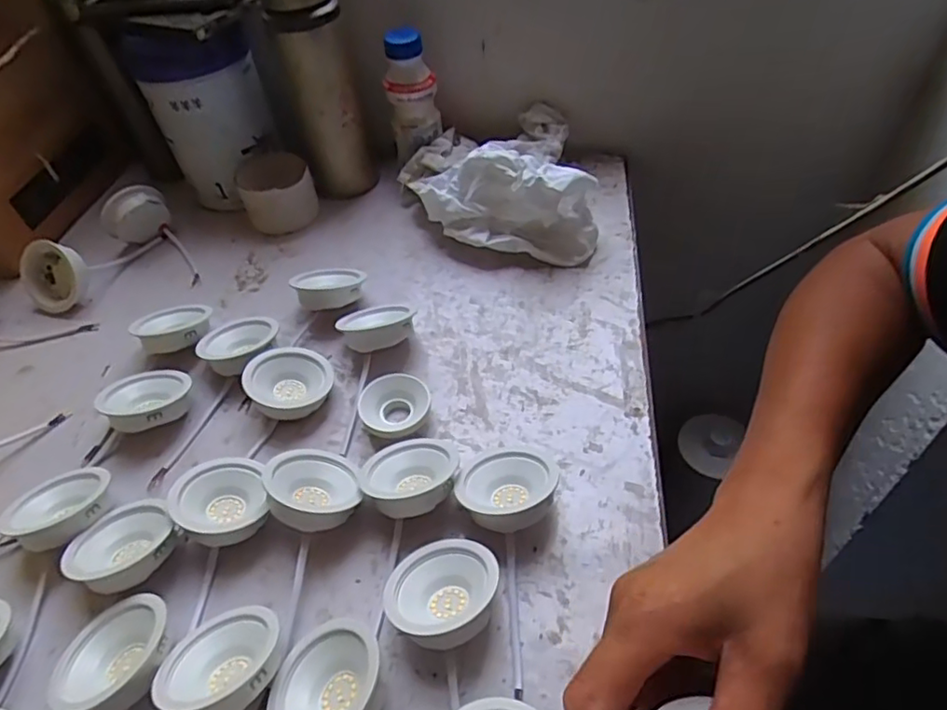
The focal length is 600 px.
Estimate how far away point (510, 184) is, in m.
0.601
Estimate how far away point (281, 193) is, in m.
0.643
